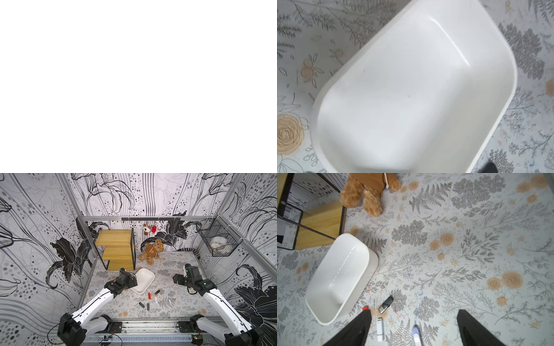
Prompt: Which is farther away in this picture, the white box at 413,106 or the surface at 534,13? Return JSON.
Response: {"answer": "surface at 534,13"}

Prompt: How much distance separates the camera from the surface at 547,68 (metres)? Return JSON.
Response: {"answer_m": 0.458}

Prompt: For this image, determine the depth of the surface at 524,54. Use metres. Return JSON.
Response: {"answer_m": 0.423}

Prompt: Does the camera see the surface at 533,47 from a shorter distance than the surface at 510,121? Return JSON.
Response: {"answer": false}

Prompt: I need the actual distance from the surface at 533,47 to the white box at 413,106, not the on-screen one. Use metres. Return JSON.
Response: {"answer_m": 0.286}

